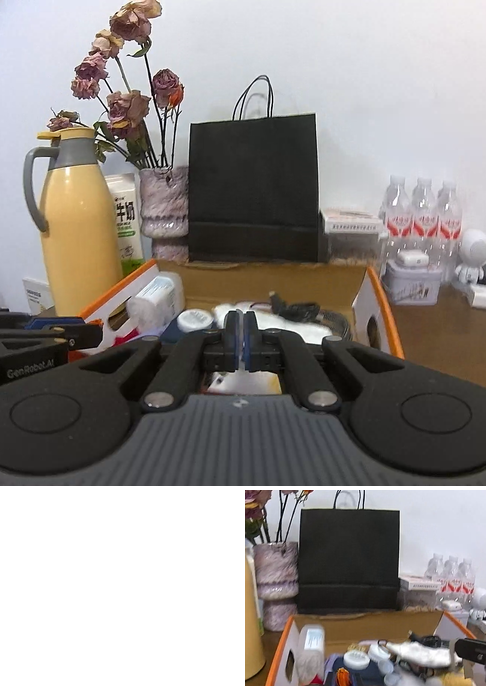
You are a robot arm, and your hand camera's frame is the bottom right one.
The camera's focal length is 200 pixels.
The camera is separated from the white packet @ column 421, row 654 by 24.1 centimetres.
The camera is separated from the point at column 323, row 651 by 27.5 centimetres.
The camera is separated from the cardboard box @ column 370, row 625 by 39.3 centimetres.
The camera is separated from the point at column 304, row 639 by 28.9 centimetres.
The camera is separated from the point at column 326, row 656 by 34.8 centimetres.
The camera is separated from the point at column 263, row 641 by 43.4 centimetres.
